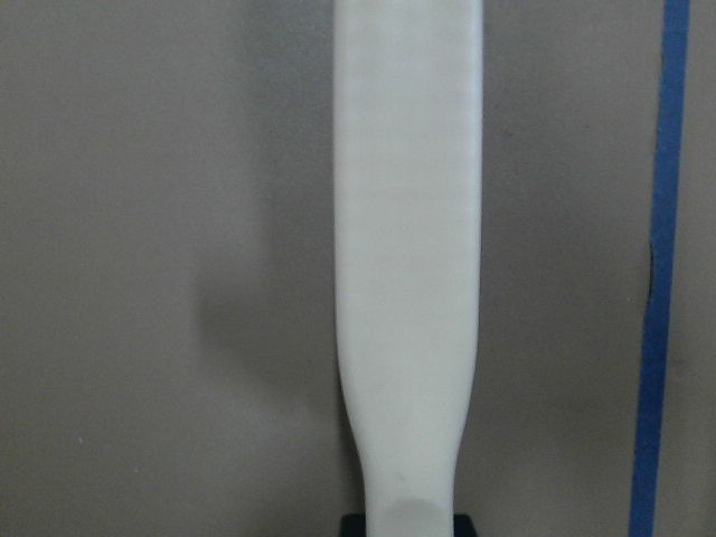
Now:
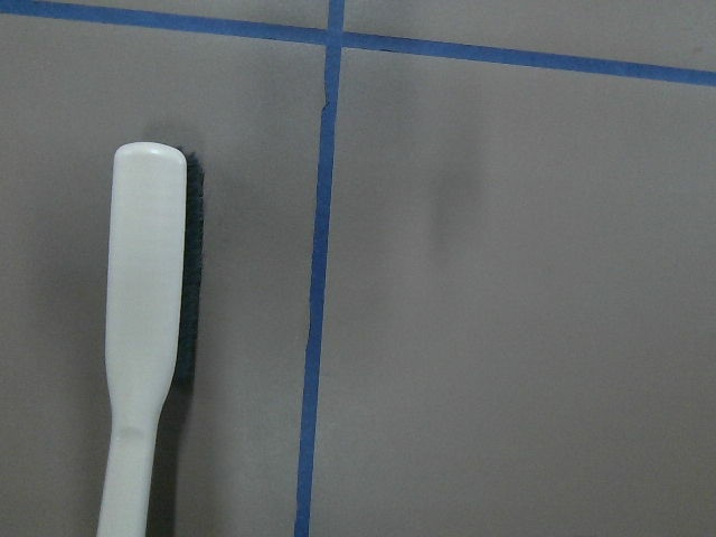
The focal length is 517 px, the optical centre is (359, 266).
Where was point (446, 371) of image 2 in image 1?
out of view
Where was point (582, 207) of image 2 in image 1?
out of view
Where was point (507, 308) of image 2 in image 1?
out of view
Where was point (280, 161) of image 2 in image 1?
out of view
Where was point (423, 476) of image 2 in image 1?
out of view
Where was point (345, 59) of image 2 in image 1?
out of view
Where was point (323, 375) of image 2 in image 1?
[676, 368]
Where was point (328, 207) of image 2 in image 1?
[684, 75]
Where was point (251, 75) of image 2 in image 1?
out of view
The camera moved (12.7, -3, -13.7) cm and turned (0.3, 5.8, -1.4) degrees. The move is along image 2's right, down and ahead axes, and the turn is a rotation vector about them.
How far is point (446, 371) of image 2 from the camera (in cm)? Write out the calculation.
Same point in image 1: out of view, so can't triangulate
Depth ≈ 36.0 cm
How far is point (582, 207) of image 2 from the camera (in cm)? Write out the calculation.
Same point in image 1: out of view, so can't triangulate
Depth ≈ 36.2 cm
